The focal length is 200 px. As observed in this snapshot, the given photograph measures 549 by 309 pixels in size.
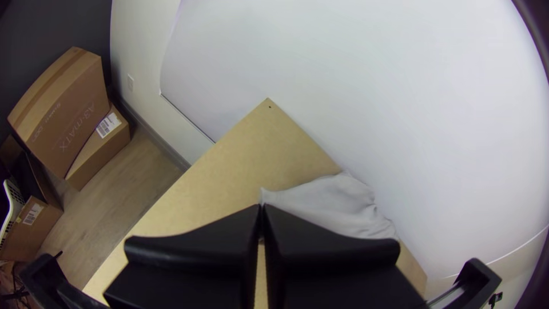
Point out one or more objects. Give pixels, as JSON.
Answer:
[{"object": "shirt", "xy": [338, 200]}]

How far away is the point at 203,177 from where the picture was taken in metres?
0.350

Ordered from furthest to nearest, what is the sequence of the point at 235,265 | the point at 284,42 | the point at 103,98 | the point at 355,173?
the point at 103,98, the point at 355,173, the point at 284,42, the point at 235,265

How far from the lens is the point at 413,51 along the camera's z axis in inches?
10.87

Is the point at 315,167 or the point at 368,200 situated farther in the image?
the point at 368,200

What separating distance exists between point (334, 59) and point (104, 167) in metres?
1.299

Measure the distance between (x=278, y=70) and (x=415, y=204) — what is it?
608 mm

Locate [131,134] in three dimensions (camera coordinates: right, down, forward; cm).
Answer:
(-87.4, -15.2, 110.9)

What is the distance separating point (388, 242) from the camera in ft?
0.130

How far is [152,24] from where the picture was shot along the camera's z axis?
538 mm

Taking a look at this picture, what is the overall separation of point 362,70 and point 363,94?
0.199ft

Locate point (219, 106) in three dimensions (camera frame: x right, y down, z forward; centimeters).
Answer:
(-14.7, -17.3, 65.6)

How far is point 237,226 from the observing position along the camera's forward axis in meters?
0.068

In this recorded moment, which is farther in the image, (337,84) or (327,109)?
(327,109)

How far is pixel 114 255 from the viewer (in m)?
0.216

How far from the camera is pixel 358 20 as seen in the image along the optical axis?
299 mm

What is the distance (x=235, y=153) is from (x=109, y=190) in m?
1.017

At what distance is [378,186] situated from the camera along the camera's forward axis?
543 mm
